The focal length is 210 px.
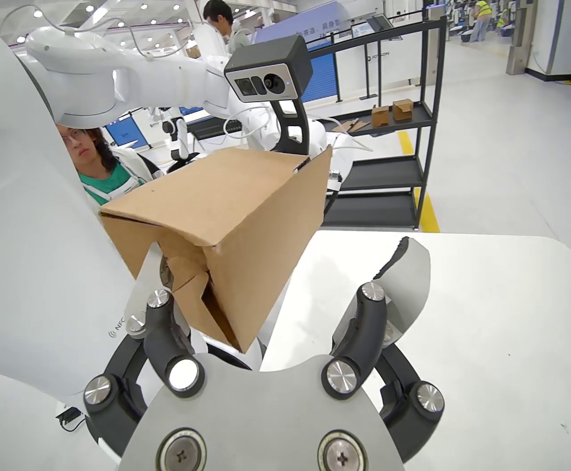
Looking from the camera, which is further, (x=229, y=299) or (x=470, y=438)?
(x=470, y=438)

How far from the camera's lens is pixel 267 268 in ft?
0.425

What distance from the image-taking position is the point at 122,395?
0.067 m

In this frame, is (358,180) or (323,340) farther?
(358,180)

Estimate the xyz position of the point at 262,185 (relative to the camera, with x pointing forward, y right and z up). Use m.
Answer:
(0.117, -0.003, 0.027)

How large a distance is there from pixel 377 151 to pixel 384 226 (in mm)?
1340

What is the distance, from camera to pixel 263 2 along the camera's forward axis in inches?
155.82

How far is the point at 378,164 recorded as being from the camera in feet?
3.974

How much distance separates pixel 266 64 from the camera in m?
0.154

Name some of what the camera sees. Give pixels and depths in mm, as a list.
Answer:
- black shelf rack (401, 178): 1058 mm
- carton (231, 209): 100 mm

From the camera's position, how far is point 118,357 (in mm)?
79

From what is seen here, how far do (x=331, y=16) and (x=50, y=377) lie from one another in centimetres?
496.2

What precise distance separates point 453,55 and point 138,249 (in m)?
5.738

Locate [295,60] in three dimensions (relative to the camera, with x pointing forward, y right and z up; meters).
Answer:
(0.146, 0.020, 0.125)

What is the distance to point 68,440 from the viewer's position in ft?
3.599

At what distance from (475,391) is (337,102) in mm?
3793

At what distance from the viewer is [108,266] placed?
0.963 feet

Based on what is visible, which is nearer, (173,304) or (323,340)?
(173,304)
